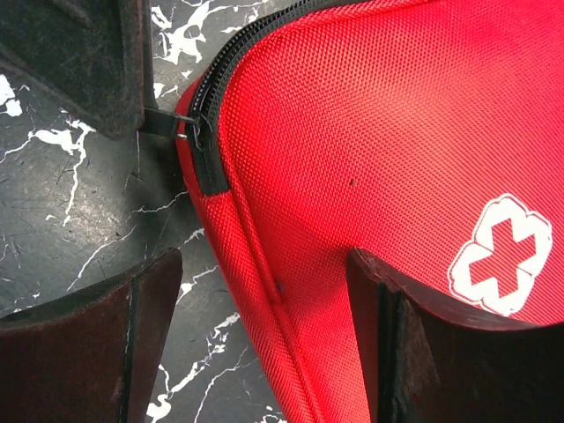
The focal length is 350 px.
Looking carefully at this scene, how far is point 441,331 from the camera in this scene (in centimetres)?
6.4

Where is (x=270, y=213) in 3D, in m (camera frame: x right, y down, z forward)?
(-0.005, 0.000, 0.136)

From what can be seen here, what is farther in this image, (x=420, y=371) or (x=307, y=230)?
(x=307, y=230)

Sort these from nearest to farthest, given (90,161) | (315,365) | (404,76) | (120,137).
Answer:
(120,137), (404,76), (315,365), (90,161)

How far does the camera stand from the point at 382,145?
0.14 m

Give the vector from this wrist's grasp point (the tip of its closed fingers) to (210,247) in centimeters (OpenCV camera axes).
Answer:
(-3.9, 0.4, 7.5)

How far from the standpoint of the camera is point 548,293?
185mm

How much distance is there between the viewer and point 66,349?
0.221ft

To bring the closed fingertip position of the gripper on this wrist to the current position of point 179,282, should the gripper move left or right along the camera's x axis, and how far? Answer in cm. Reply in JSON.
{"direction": "left", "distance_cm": 3.5}

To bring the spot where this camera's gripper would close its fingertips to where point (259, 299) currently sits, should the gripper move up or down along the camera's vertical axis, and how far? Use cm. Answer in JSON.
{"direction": "down", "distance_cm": 1.8}

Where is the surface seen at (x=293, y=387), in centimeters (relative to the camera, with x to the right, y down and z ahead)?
(0.5, 7.8, 15.6)

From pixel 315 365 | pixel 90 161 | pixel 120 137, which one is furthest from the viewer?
pixel 90 161

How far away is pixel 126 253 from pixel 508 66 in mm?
220

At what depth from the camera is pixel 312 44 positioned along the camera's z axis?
12.6 cm

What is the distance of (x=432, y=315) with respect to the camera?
7.2cm

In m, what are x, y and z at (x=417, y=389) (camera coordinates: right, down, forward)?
(0.029, 0.038, 0.075)

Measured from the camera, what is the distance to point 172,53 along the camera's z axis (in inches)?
7.55

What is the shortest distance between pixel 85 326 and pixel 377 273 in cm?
8.0

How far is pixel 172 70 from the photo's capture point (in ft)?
0.64

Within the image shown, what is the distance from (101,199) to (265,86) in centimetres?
12.7

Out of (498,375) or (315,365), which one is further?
(315,365)

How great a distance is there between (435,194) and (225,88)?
3.92 inches

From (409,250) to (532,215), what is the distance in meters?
0.07

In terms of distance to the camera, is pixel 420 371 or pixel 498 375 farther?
pixel 420 371

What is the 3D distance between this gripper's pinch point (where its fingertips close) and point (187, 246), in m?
0.09

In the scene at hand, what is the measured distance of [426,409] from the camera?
0.07 m

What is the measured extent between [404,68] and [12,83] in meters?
0.19
